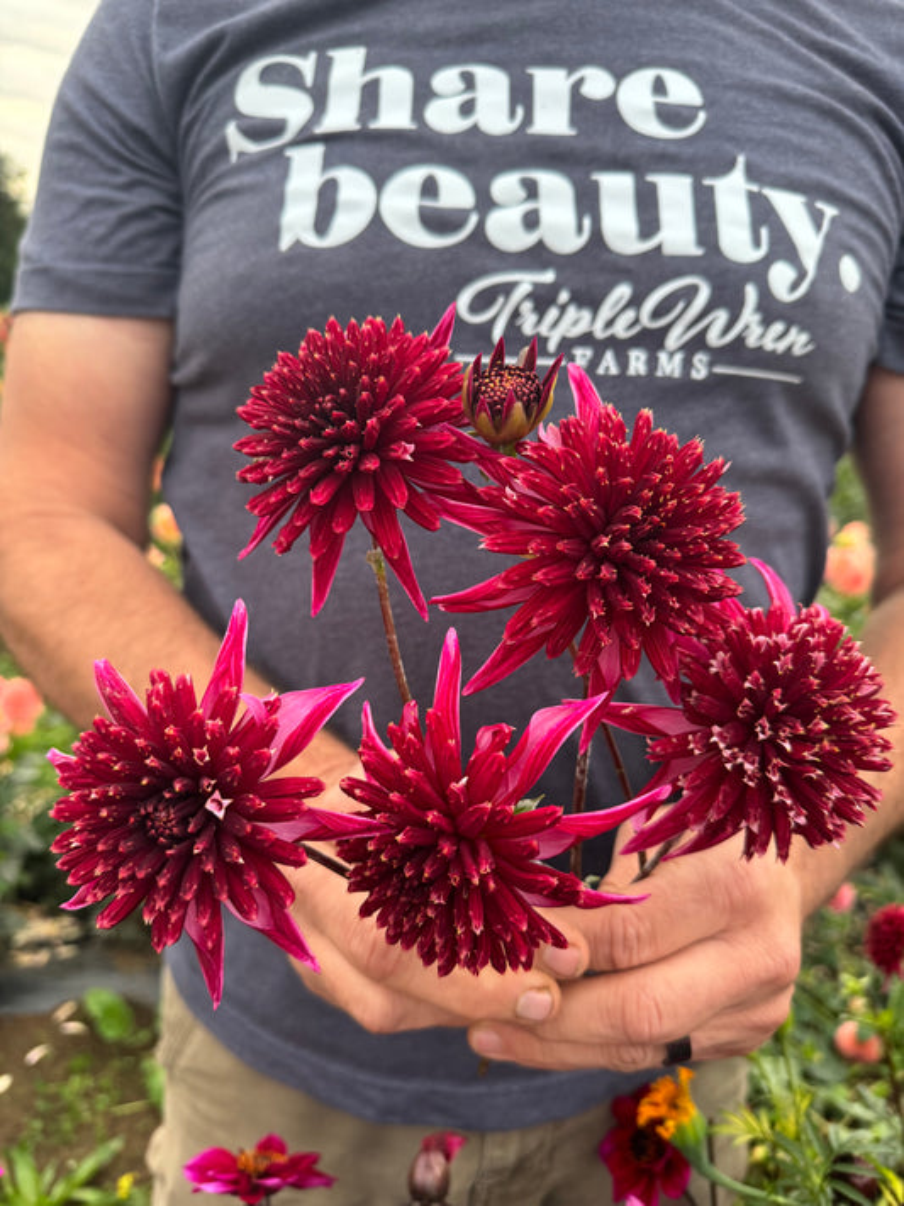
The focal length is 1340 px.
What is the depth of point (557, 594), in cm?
45.1
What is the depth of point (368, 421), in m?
0.46
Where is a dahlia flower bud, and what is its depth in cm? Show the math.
Pixel: (507, 396)
Opposite edges: (477, 433), (557, 357)
Size in pixels = sqrt((557 - 477)^2 + (433 - 357)^2) = 110 px
Actual size ≈ 3.9 cm
Distance from the camera = focal length * actual size / size in pixels = 1340 * 3.9 / 110 = 47.5 cm
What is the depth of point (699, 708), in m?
0.46
